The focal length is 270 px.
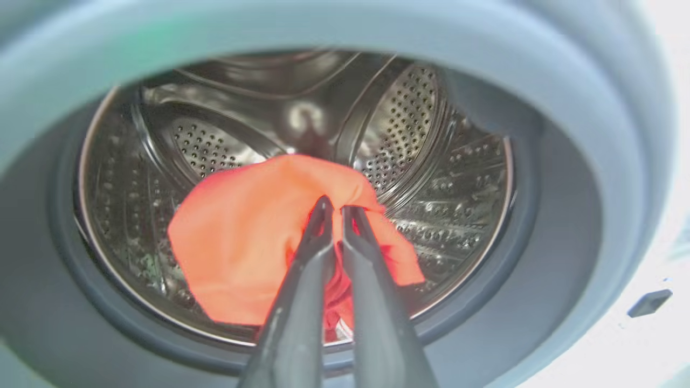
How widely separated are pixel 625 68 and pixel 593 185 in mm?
57

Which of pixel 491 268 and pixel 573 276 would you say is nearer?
pixel 573 276

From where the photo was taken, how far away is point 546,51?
7.3cm

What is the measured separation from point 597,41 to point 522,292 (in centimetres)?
19.2

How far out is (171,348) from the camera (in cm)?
22.0

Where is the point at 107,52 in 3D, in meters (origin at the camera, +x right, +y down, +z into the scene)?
(-0.059, -0.035, 0.065)

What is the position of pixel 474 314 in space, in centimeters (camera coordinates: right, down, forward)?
(12.1, 11.7, 24.5)

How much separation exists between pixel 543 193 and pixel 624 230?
0.062 m

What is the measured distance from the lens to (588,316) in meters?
0.156

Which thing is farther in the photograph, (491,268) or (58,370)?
(491,268)

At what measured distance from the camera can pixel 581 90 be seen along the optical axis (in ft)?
0.259

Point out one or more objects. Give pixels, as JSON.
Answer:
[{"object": "washer drum", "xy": [432, 161]}, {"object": "red garment", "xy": [243, 242]}]

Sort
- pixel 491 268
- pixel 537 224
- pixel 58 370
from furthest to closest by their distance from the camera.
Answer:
pixel 491 268 > pixel 537 224 > pixel 58 370

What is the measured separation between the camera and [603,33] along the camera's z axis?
0.073 m

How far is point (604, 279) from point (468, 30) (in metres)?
0.157

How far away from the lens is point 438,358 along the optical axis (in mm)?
250

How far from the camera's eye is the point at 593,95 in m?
0.080

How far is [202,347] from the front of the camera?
0.796 ft
